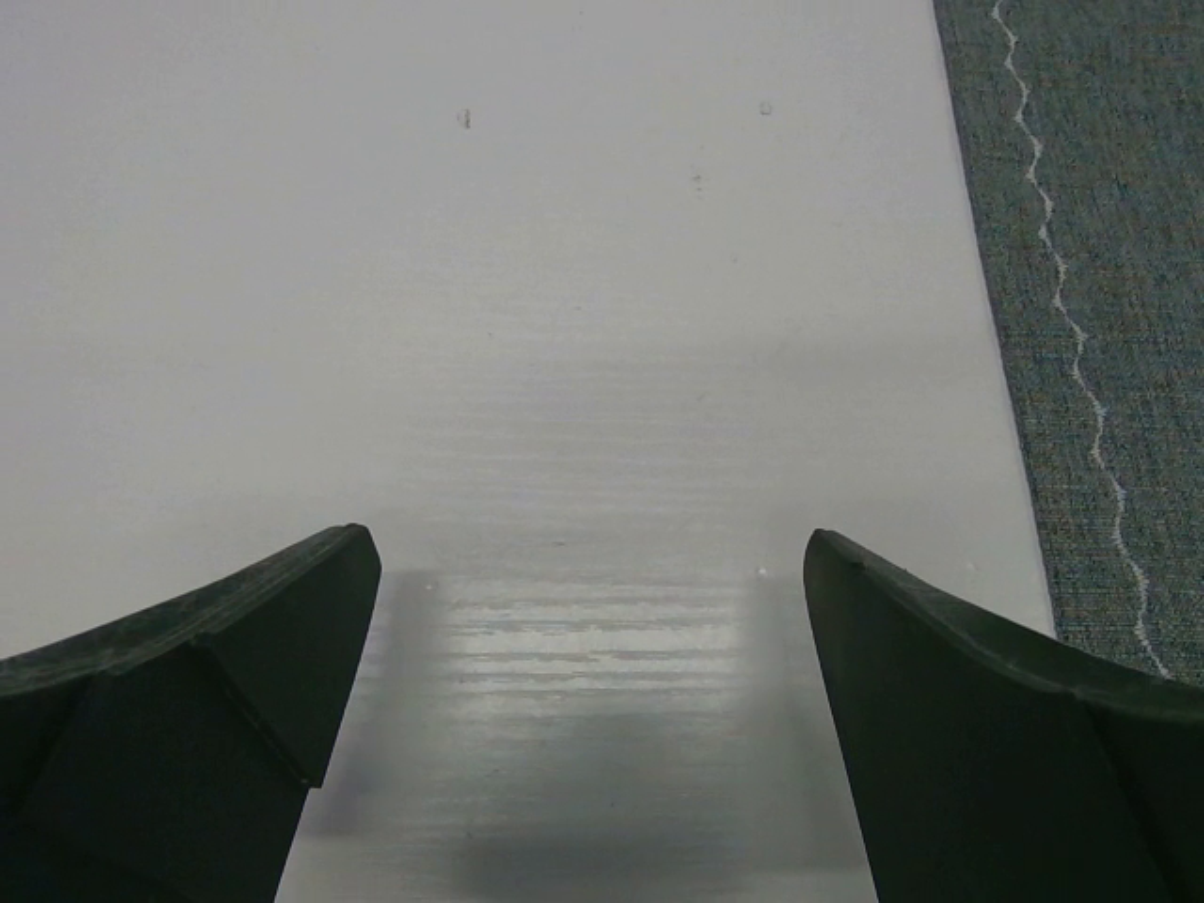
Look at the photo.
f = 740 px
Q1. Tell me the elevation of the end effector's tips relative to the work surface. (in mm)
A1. 29 millimeters

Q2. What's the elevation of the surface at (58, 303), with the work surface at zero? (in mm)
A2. 0 millimeters

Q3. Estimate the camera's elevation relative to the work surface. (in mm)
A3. 175 millimeters

